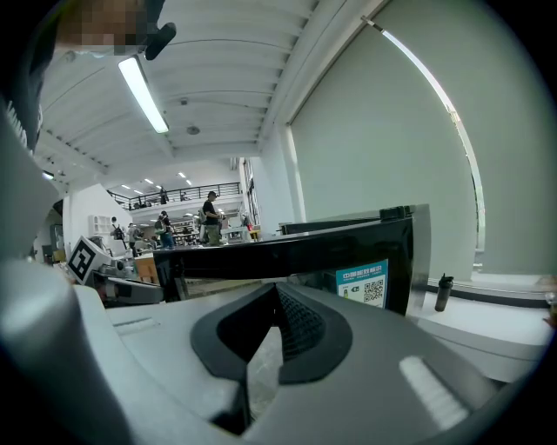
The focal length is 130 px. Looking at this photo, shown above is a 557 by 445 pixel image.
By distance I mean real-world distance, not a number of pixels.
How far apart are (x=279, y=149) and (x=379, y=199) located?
5.179ft

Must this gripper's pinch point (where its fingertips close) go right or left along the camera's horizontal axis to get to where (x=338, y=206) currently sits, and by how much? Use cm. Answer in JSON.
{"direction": "right", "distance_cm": 65.0}

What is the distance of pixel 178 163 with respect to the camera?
2302mm

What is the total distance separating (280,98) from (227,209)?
176.57 inches

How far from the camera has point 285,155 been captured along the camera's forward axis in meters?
1.82

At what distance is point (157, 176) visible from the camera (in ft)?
12.53

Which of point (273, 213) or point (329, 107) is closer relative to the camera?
point (329, 107)

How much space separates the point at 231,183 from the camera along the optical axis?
16.176ft

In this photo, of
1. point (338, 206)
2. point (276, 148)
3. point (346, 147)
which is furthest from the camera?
point (276, 148)

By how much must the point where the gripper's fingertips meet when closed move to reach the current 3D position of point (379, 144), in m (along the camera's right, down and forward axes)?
(0.772, -0.613, 0.648)

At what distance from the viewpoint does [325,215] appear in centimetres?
148.7

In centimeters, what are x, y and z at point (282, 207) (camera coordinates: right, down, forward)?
(9.8, -20.2, 214.5)

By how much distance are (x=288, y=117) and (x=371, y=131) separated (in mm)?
1407

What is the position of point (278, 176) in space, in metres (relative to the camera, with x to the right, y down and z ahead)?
(0.040, -0.712, 2.082)

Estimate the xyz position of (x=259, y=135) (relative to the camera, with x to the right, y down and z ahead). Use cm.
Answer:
(-33.8, -172.0, 239.6)

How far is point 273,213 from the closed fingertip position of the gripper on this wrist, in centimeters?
246.3

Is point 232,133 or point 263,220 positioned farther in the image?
point 263,220

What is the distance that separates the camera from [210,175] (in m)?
4.62

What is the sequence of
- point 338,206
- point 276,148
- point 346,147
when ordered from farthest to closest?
point 276,148, point 338,206, point 346,147

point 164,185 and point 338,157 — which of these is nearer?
point 338,157

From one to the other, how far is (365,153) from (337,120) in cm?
48.1

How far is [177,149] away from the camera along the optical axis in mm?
2186

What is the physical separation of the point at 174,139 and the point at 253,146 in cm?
163.9

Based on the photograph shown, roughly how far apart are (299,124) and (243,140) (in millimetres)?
1446

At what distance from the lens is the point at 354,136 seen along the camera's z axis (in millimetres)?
926

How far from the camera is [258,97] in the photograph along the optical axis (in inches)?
60.05
